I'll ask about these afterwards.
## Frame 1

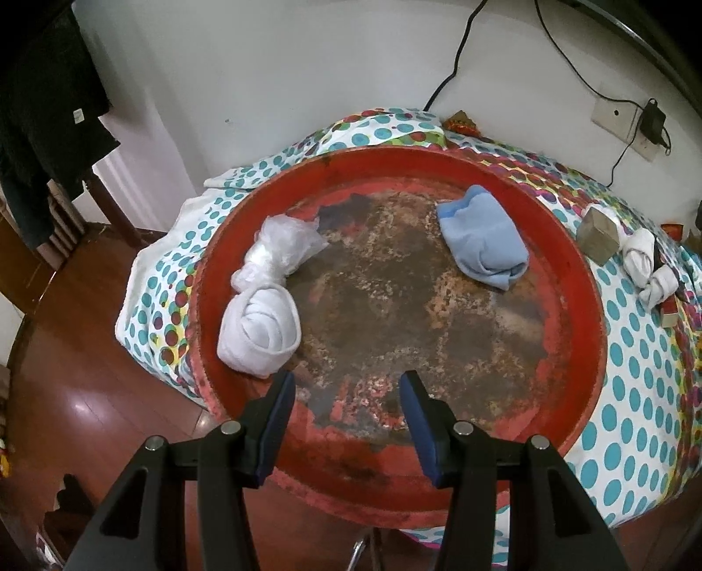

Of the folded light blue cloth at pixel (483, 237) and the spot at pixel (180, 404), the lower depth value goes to the folded light blue cloth at pixel (483, 237).
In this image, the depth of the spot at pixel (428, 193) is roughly 265mm.
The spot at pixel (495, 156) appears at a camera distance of 317mm.
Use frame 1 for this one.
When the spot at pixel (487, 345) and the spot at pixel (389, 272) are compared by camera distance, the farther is the spot at pixel (389, 272).
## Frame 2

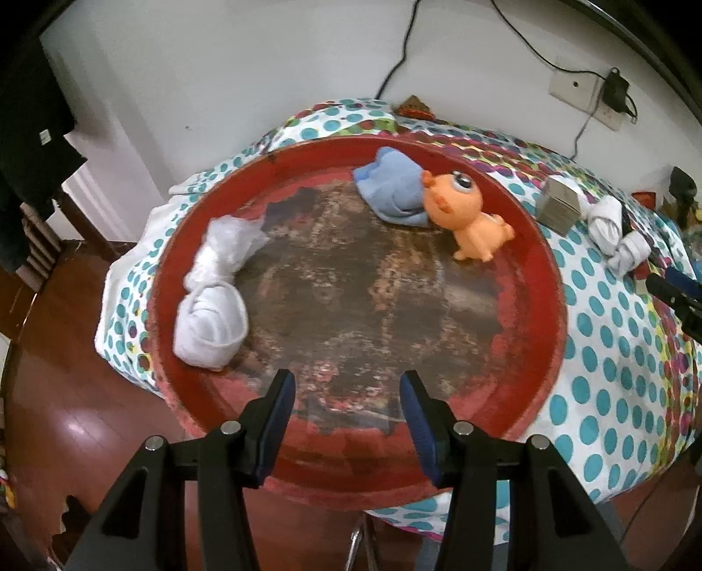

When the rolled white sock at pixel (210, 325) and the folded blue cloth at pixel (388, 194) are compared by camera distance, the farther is the folded blue cloth.
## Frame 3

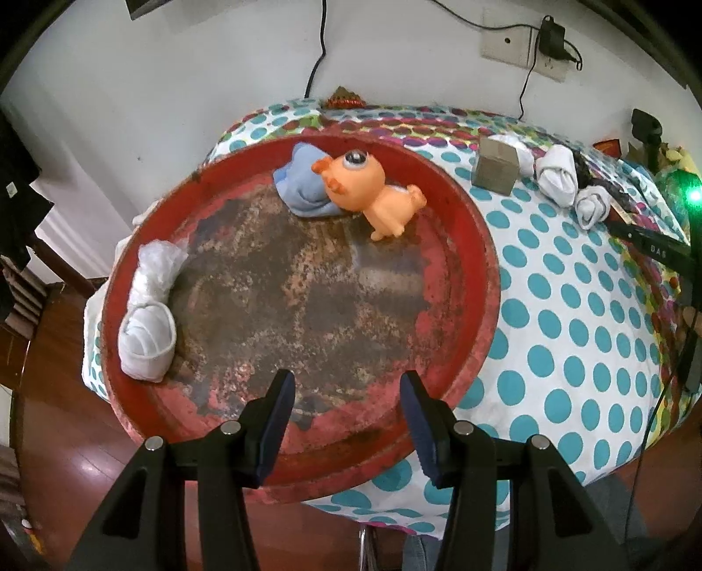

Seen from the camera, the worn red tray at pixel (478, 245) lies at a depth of 165mm.
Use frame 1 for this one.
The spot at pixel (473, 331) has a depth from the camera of 182mm.
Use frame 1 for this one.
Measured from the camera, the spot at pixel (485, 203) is 198mm away.
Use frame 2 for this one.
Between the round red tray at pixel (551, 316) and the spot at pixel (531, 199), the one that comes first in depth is the round red tray at pixel (551, 316).
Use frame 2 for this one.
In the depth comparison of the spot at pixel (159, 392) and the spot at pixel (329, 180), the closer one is the spot at pixel (329, 180).
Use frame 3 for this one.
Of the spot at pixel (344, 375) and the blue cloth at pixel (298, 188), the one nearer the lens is the spot at pixel (344, 375).
